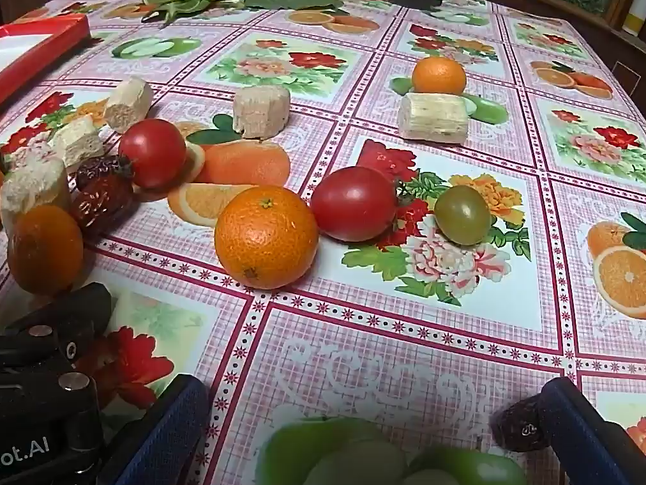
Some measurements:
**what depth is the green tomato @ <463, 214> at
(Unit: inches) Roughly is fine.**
approximately 6 in

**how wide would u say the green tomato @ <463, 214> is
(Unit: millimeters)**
approximately 23 mm

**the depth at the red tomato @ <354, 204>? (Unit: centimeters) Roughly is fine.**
approximately 14 cm

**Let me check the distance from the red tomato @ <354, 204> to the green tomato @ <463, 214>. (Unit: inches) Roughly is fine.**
approximately 2 in

